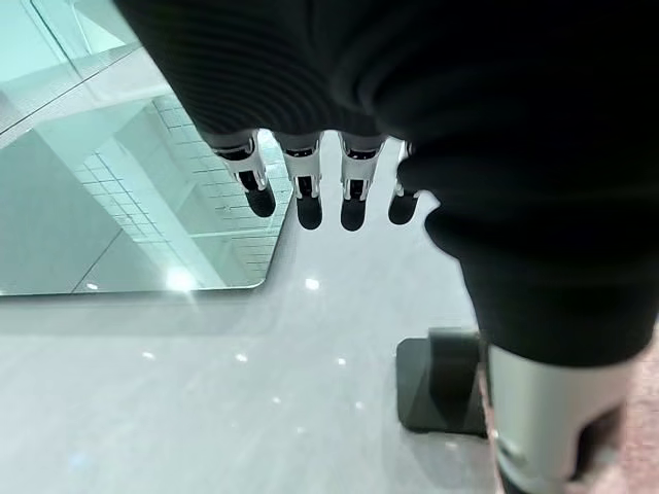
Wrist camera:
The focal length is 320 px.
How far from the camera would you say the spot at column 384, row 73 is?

It's about 53 millimeters away.

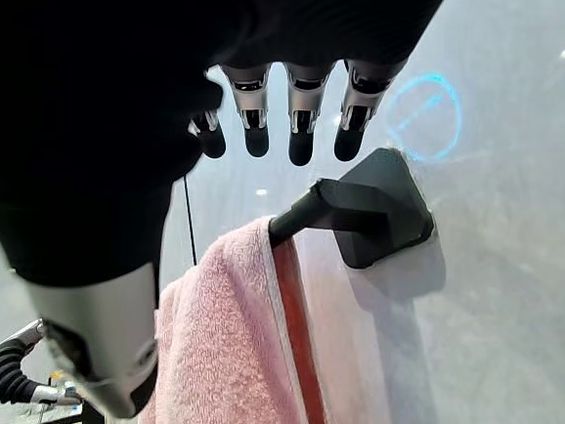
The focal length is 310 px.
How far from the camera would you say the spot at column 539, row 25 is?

It's about 217 millimeters away.

